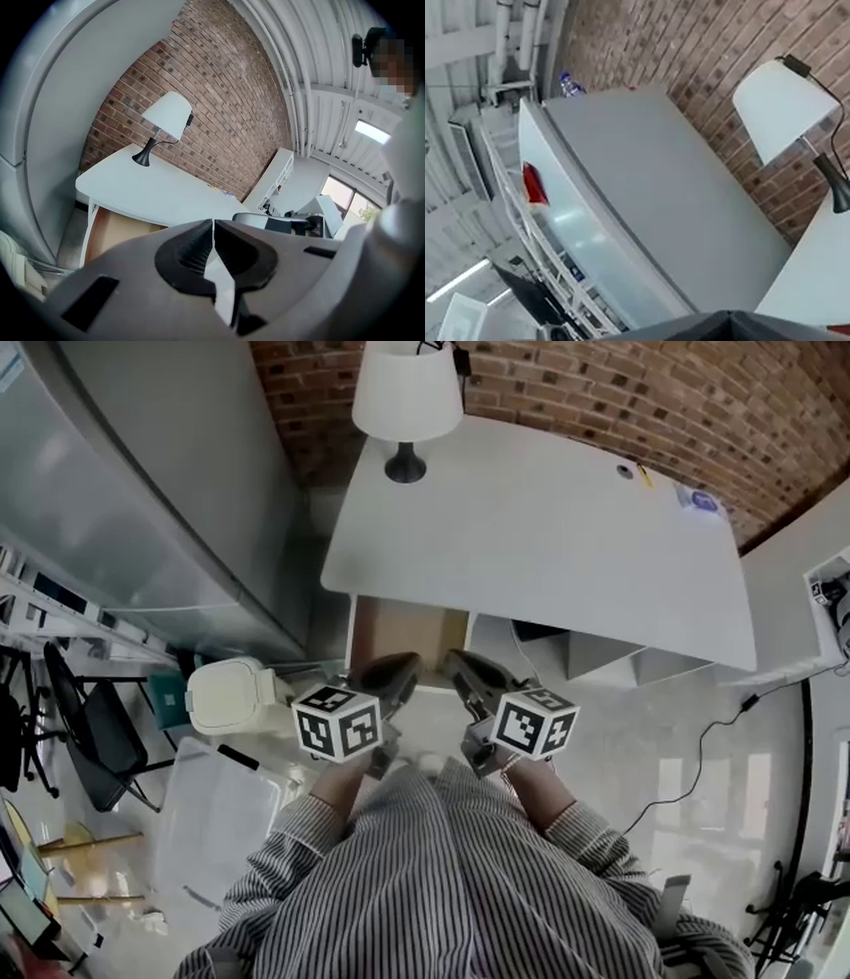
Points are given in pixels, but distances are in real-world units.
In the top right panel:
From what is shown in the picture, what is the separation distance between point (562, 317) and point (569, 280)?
1723 millimetres

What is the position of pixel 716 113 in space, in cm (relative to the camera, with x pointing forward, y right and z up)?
(94.3, 31.8, 24.9)

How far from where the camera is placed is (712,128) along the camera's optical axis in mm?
987

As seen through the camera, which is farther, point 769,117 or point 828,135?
point 828,135

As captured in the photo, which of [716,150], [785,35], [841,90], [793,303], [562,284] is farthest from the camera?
[562,284]

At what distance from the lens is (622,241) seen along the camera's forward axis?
1.968ft

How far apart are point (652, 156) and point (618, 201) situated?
218 mm

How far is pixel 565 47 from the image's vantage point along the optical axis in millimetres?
1765

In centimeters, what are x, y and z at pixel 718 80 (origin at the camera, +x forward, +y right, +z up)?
(88.4, 30.1, 37.0)

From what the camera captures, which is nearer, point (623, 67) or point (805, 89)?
point (805, 89)

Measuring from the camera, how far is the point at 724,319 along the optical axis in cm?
8.5

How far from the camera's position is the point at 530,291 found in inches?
87.93

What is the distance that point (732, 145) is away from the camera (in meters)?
0.934

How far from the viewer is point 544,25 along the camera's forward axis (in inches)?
70.11

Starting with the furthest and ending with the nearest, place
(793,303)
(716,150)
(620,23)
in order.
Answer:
1. (620,23)
2. (716,150)
3. (793,303)

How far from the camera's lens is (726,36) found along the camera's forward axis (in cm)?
79.3

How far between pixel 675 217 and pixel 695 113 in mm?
541

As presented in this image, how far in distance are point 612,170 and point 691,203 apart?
0.268 m

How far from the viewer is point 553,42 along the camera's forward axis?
1.899 m

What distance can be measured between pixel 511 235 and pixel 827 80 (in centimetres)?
548.0

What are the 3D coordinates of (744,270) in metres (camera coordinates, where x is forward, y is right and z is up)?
(0.656, 0.327, -0.323)

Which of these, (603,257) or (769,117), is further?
(603,257)

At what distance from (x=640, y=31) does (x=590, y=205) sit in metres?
0.920
